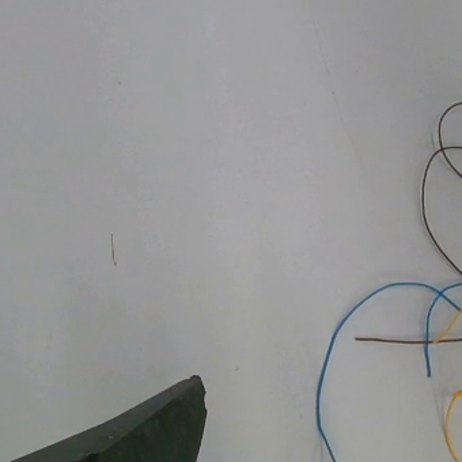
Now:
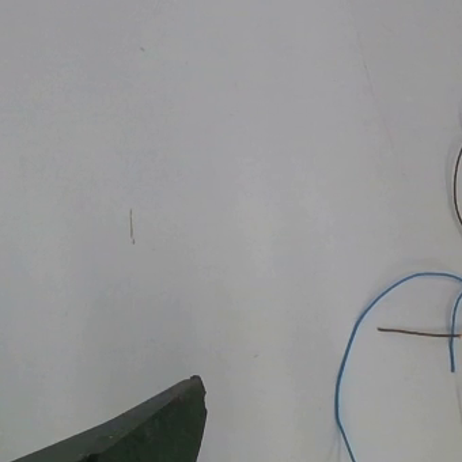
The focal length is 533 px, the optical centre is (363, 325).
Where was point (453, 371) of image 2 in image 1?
[429, 376]
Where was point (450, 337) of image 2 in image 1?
[425, 344]
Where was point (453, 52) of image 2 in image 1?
[417, 76]
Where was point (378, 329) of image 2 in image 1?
[355, 338]
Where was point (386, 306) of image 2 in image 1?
[362, 316]
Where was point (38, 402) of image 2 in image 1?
[26, 421]
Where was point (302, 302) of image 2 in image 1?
[281, 315]
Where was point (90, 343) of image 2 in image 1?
[76, 361]
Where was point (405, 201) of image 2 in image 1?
[377, 217]
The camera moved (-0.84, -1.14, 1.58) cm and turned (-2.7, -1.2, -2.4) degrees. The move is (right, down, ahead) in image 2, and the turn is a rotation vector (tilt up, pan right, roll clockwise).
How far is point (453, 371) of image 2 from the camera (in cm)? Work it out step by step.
In image 1: (429, 376)
Lens distortion: small
Without the rotation = (429, 376) rotated by (2.7, 1.2, 2.4) degrees = (438, 354)
Parallax in y = 354 - 371 = -17 px
Pixels from centre = 354 - 325 = 29 px
Depth = (focal length · move down - pixels from centre · move ahead) / parallax = (533 · (-1.14) - 29 · 1.58) / (-17) = (-607.62 - 45.82) / (-17) = -653.44 / (-17) = 38.4 cm
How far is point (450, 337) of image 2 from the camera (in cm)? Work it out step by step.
In image 1: (425, 344)
Lens distortion: small
Without the rotation = (425, 344) rotated by (2.7, 1.2, 2.4) degrees = (436, 322)
Parallax in y = 322 - 337 = -15 px
Pixels from centre = 322 - 325 = -3 px
Depth = (focal length · move down - pixels from centre · move ahead) / parallax = (533 · (-1.14) - (-3) · 1.58) / (-15) = (-607.62 - (-4.74)) / (-15) = -602.88 / (-15) = 40.2 cm
